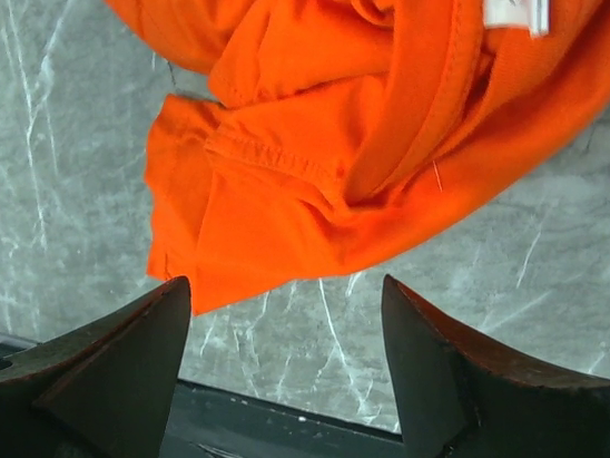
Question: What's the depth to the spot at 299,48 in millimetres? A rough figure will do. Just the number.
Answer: 171

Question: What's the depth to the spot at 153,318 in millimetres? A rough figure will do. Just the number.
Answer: 112

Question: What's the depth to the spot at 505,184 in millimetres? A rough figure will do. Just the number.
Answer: 174

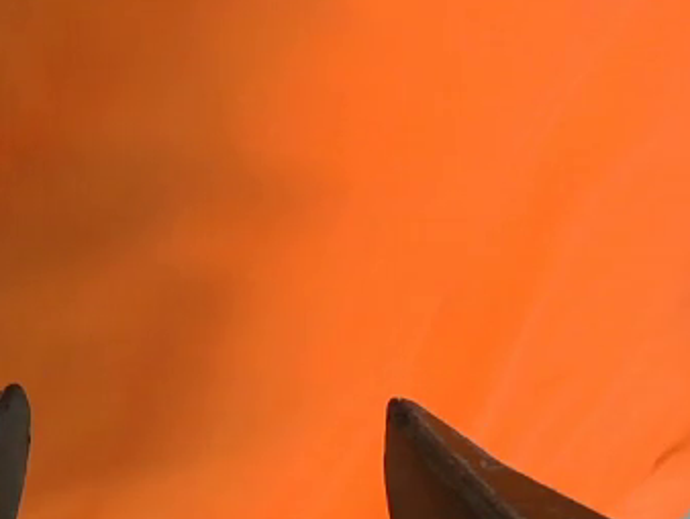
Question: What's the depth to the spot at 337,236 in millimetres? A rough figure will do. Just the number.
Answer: 281

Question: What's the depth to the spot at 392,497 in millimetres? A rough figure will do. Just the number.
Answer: 143

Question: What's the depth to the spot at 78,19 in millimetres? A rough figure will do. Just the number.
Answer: 197

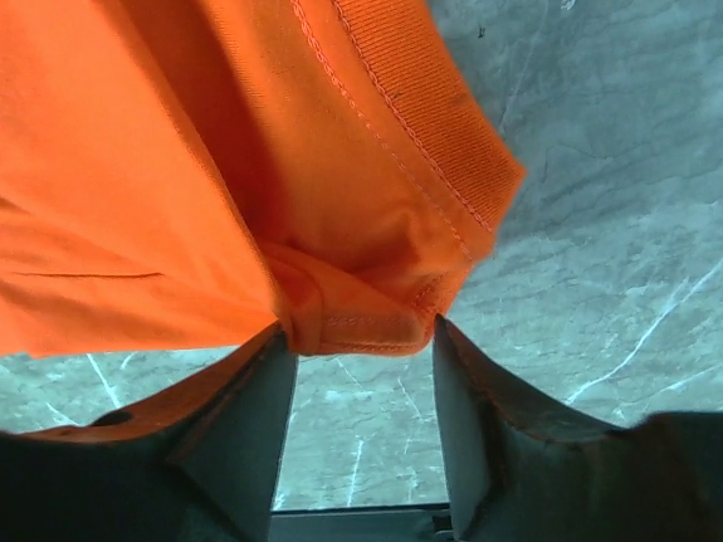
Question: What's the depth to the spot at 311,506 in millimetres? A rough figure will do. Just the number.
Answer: 329

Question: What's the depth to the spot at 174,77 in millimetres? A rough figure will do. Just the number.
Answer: 121

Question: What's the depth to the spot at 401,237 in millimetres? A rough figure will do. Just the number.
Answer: 147

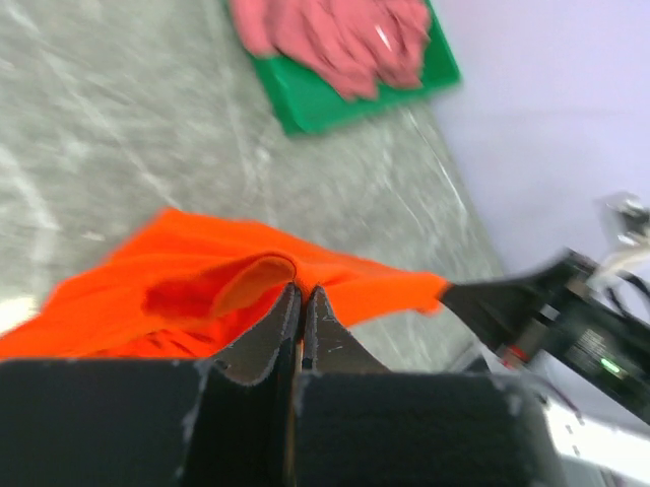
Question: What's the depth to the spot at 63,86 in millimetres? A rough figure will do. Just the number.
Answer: 429

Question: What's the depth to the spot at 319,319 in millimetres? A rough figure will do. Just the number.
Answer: 107

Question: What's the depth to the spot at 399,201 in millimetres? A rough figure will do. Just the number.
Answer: 662

